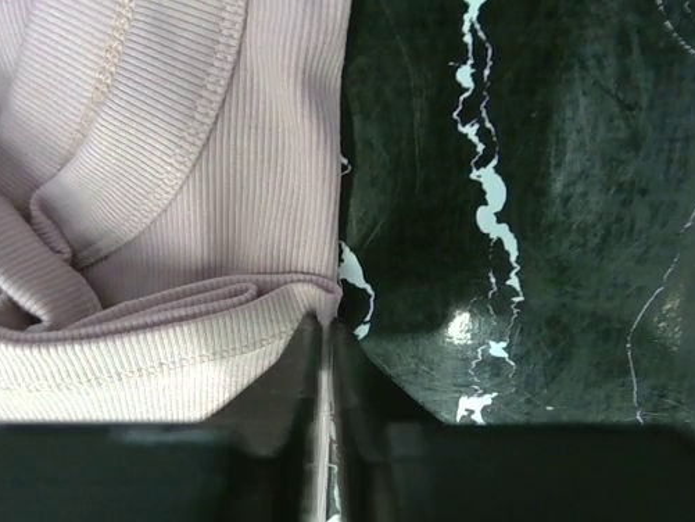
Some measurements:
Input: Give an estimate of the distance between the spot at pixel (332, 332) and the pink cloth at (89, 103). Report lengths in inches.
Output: Estimated: 3.1 inches.
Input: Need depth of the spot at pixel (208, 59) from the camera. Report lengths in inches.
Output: Maybe 4.6 inches.
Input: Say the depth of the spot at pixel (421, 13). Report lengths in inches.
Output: About 4.6 inches.
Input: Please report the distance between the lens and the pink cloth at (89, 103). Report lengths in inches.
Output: The camera is 4.9 inches from the pink cloth at (89, 103).
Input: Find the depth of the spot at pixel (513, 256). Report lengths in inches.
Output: The spot at pixel (513, 256) sits about 5.4 inches away.
